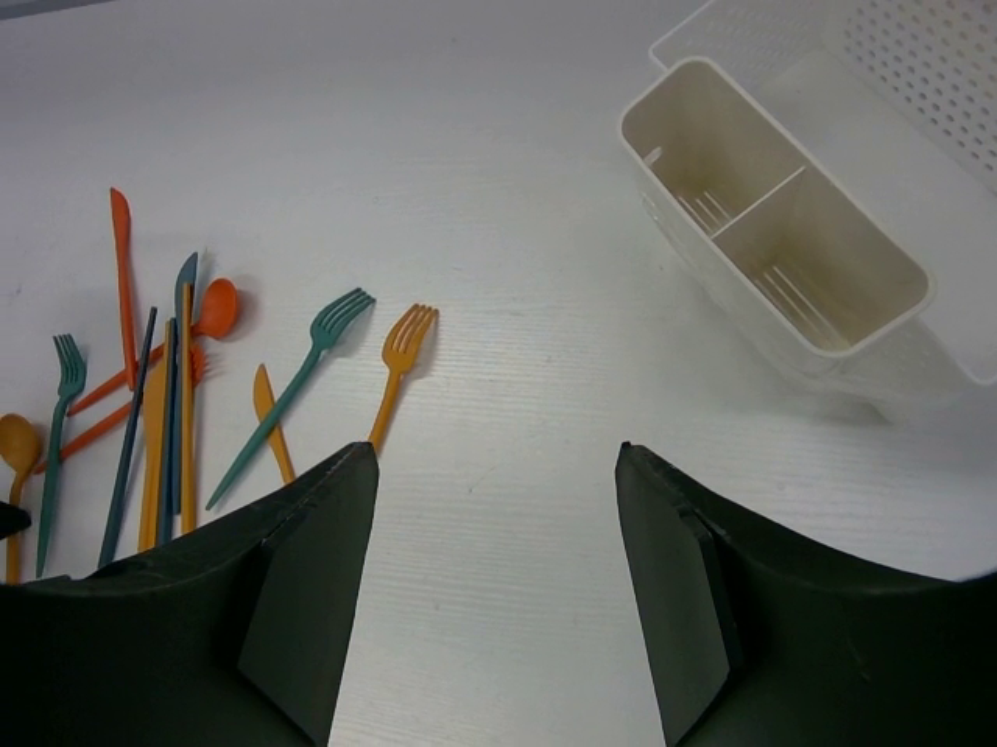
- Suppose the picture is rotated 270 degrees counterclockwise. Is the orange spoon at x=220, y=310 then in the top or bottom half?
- top
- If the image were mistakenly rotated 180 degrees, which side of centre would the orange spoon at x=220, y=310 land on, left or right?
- right
